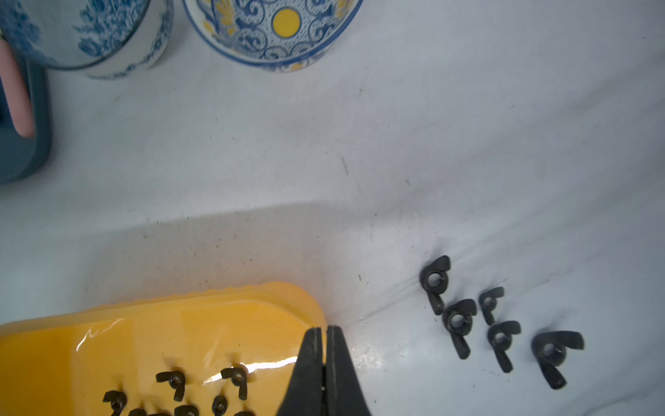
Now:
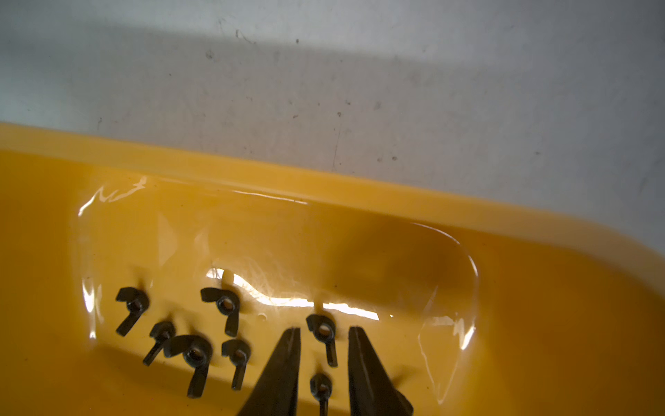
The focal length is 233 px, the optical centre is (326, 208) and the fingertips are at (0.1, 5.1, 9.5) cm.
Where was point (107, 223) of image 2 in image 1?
[95, 351]
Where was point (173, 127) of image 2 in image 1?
[130, 278]
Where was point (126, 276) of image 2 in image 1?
[110, 383]
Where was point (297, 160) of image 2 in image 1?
[201, 276]
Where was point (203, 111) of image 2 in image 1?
[145, 265]
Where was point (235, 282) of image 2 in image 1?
[182, 364]
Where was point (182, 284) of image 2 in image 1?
[147, 377]
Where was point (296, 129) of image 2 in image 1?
[197, 260]
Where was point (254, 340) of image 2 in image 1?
[199, 402]
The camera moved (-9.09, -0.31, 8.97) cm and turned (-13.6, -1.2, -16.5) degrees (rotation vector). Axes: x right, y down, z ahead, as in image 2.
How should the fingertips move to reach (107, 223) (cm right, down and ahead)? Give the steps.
Same point in image 1: (95, 351)
Lens distortion: small
Without the rotation = (95, 351) rotated by (13.6, 1.2, 16.5) degrees = (100, 221)
Disparity in x = 100 - 107 = -7 px, too small to triangulate
Depth: about 12.7 cm
Right of the camera = (x - centre x) * depth / focal length = (107 - 326) * 12.7 / 233 = -11.9 cm
Down from the camera = (y - centre y) * depth / focal length = (223 - 208) * 12.7 / 233 = 0.8 cm
From the fingertips = (right, down, depth) - fingertips = (-11.9, 0.8, 12.7) - (0.1, 5.1, 9.5) = (-12.0, -4.3, 3.2) cm
Between the fingers? no
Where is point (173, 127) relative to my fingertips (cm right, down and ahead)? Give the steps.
Same point in image 1: (130, 278)
Lens distortion: small, but non-square pixels can throw off triangulation
Depth: about 11.5 cm
Right of the camera: about -7.6 cm
Down from the camera: about -3.7 cm
From the fingertips = (right, down, depth) - fingertips = (-7.6, -3.7, 11.5) - (0.1, 5.1, 9.5) = (-7.7, -8.8, 2.0) cm
Between the fingers? no
